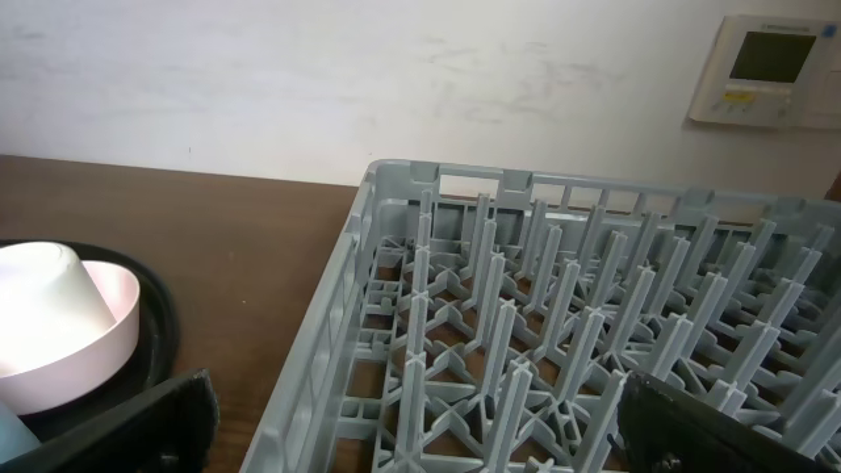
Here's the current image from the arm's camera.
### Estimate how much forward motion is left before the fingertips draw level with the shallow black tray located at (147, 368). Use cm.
16 cm

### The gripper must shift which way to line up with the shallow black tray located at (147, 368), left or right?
left

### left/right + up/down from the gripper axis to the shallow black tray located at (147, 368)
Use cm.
left: 19 cm; down: 14 cm

